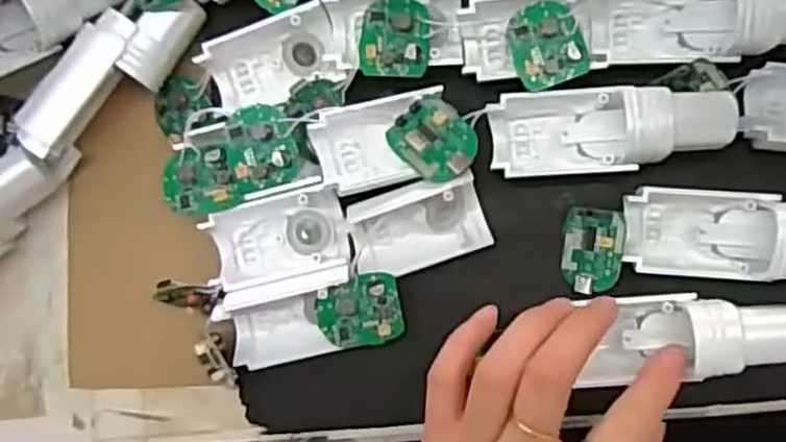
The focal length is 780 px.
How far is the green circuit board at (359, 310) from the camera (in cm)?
32.0
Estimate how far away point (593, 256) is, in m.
0.320
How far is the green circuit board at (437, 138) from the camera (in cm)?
31.1
